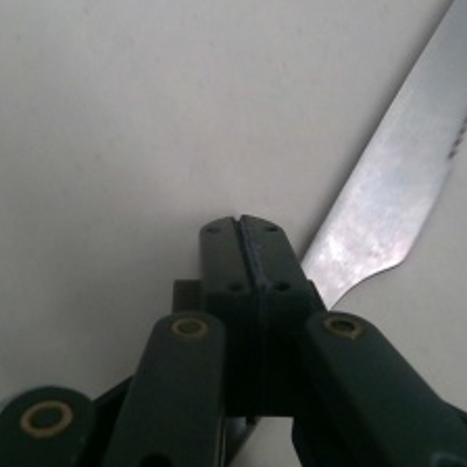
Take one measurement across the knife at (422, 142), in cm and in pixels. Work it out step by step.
Actual span: about 1.9 cm
Edges: (383, 120), (452, 159)
Span in pixels = sqrt((452 - 383)^2 + (159 - 120)^2) = 79 px
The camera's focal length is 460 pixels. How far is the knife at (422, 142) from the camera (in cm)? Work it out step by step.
Depth = focal length * actual span / span in pixels = 460 * 1.9 / 79 = 11.1 cm
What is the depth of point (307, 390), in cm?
7.3
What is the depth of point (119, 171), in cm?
11.3
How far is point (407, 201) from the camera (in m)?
0.111
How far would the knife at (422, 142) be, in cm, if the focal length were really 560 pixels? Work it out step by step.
Depth = focal length * actual span / span in pixels = 560 * 1.9 / 79 = 13.5 cm
